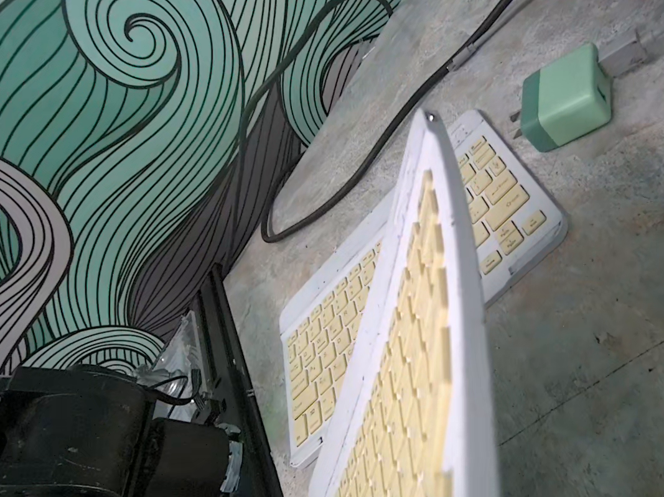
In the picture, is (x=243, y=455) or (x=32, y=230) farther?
(x=32, y=230)

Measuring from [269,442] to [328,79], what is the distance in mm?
427

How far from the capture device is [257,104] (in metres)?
0.572

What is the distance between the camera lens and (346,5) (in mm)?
567

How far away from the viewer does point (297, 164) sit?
0.598 m

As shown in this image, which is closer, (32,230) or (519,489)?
(519,489)

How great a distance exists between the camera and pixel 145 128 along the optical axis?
21.60 inches

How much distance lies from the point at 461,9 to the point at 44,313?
1.835ft

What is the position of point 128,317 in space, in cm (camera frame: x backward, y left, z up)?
(-61.4, 24.7, -8.6)

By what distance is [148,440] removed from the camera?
318 millimetres

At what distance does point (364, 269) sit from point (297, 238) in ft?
0.469

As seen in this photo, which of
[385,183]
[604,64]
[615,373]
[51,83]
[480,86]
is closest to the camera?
[615,373]

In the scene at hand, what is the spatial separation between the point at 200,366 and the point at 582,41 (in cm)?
46.0

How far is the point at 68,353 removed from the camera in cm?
60.5

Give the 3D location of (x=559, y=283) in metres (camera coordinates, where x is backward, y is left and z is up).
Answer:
(-0.195, -0.116, -0.016)

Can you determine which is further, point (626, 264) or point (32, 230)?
point (32, 230)

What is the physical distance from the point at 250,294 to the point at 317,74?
0.279 m

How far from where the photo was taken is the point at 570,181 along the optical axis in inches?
8.56

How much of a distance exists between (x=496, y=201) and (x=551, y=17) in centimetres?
14.5

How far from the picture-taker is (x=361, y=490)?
167mm

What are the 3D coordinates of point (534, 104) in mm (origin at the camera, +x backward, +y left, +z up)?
(-230, -117, 79)

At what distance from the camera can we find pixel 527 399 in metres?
0.182

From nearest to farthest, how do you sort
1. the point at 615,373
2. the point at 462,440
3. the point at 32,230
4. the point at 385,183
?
the point at 462,440 → the point at 615,373 → the point at 385,183 → the point at 32,230
